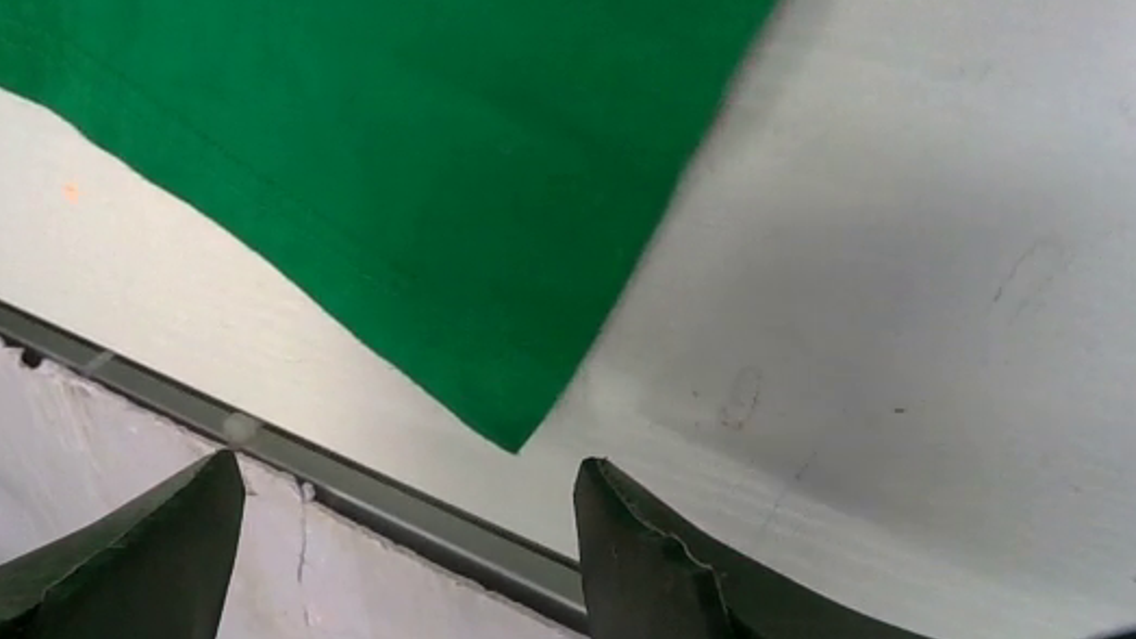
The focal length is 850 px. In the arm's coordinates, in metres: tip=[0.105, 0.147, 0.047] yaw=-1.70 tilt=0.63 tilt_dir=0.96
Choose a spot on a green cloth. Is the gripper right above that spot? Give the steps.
Green cloth: at (431, 70)
Spot straight below the gripper: (503, 380)
Gap right in the image ≈ -0.016 m
Gap up in the image ≈ 0.059 m
Image right, in the arm's axes = (cos(yaw), sin(yaw)) = (cos(-1.70), sin(-1.70)) = (-0.129, -0.992)
Image up, in the arm's axes = (-sin(yaw), cos(yaw)) = (0.992, -0.129)
Move = gap right × image right + gap up × image up = -0.016 × (-0.129, -0.992) + 0.059 × (0.992, -0.129) = (0.061, 0.008) m
Target = tip + move = (0.105, 0.147) + (0.061, 0.008) = (0.166, 0.155) m
Distance to move = √(0.061² + 0.008²) = 0.062 m
Lined up (within 0.02 m)? 0.062 ≥ 0.02, so no
